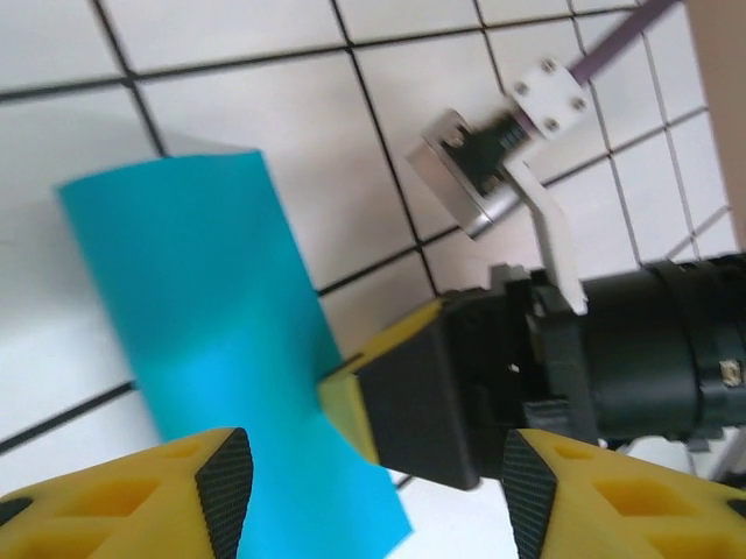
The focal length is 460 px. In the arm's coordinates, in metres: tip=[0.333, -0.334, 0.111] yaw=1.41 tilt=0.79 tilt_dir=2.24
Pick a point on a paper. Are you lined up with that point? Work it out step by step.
Paper: at (210, 338)
Spot straight below the gripper: (237, 394)
Offset right in the picture ≈ -0.010 m
Offset up in the picture ≈ 0.021 m
Picture right, in the arm's axes = (cos(yaw), sin(yaw)) = (cos(1.41), sin(1.41)) = (0.160, 0.987)
Picture up, in the arm's axes = (-sin(yaw), cos(yaw)) = (-0.987, 0.160)
Move = offset right · picture right + offset up · picture up = -0.010 · (0.160, 0.987) + 0.021 · (-0.987, 0.160) = (-0.022, -0.007) m
Target = tip + move = (0.333, -0.334) + (-0.022, -0.007) = (0.311, -0.341) m
Distance to move = √((-0.022)² + (-0.007)²) = 0.023 m
Lined up (within 0.02 m)? 0.023 ≥ 0.02, so no
